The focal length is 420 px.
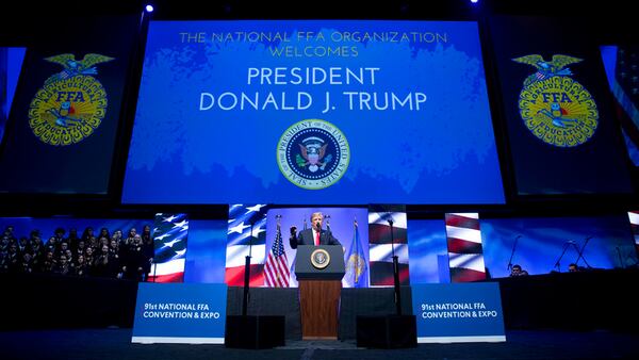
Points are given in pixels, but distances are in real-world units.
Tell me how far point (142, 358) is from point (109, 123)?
599cm

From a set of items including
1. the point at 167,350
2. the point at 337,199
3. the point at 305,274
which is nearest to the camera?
the point at 167,350

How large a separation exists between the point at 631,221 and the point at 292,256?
650 cm

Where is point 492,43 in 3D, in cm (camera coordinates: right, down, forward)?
(343, -271, 832)

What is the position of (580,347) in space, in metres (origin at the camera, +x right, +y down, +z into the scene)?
(2.17, 1.39, 3.48)

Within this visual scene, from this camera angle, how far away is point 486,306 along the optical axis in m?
3.74

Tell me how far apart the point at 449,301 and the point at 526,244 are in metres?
6.18

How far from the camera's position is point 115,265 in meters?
7.93

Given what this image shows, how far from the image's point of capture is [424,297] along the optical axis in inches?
148

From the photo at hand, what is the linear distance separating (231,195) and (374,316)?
424cm

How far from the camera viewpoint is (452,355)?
298cm

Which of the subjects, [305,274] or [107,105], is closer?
[305,274]

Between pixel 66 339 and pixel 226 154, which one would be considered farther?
pixel 226 154

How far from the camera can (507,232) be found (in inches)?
356

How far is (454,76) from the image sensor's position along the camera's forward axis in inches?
314

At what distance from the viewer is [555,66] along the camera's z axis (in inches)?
321

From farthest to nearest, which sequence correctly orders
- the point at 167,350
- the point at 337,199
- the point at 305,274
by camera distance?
the point at 337,199 > the point at 305,274 > the point at 167,350

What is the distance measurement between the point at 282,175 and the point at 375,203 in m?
1.69

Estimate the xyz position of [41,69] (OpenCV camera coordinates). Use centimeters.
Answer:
(-540, -214, 814)

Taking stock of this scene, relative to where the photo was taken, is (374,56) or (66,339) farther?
(374,56)

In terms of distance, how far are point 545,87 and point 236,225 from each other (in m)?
6.34

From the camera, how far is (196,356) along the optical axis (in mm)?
3012

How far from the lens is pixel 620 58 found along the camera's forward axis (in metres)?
8.90
